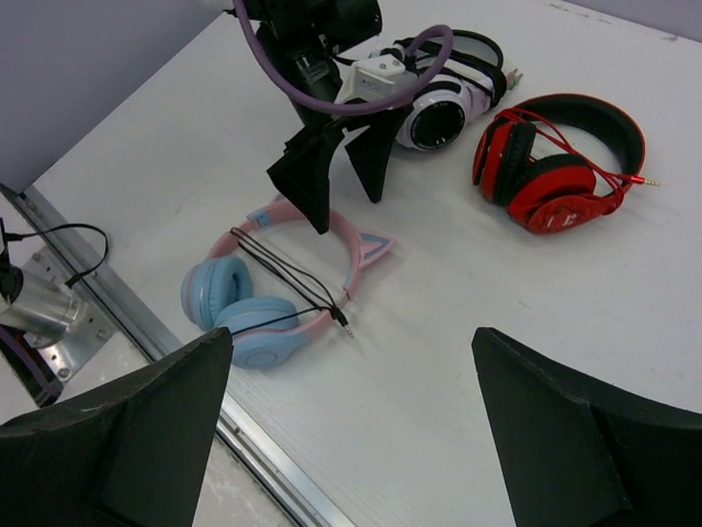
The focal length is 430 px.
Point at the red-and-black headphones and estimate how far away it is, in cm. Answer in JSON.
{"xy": [546, 192], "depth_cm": 41.0}
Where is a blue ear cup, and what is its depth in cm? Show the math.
Location: (217, 282)
Endpoints: (185, 312), (244, 264)
Size in the image = √((244 - 185)² + (312 - 264)²) = 76 px
Actual size ≈ 8.2 cm
Depth = focal length · actual size / size in the image = 430 · 8.2 / 76 = 46.4 cm
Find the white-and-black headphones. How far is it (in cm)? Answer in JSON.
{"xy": [468, 87], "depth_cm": 49.0}
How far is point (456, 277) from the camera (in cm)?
47.2
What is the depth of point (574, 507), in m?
0.082
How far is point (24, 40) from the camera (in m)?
0.608
